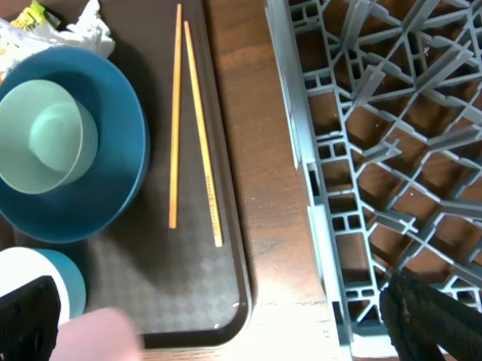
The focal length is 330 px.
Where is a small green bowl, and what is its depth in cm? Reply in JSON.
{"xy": [42, 127], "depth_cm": 38.7}
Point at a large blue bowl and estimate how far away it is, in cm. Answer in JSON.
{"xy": [60, 215], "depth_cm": 37.3}
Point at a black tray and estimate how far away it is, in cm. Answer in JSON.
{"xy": [158, 273], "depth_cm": 35.7}
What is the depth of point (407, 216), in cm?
28.3
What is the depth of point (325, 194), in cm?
23.2
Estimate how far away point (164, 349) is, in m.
0.350
